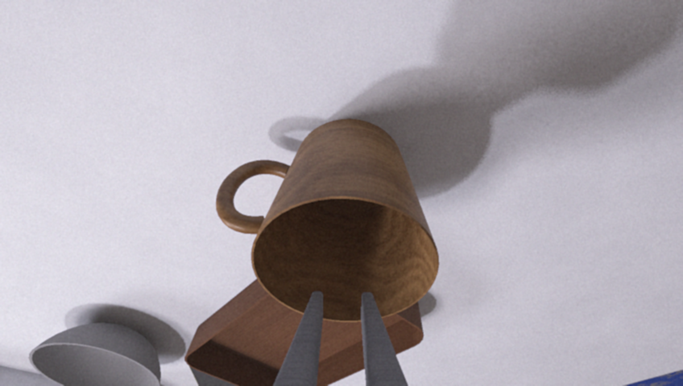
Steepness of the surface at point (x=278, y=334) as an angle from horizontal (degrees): 0 degrees
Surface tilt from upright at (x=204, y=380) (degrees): 90 degrees
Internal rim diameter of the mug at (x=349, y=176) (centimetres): 9 centimeters
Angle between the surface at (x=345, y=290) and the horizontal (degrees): 85 degrees
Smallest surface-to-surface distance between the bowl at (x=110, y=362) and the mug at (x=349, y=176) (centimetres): 27 centimeters
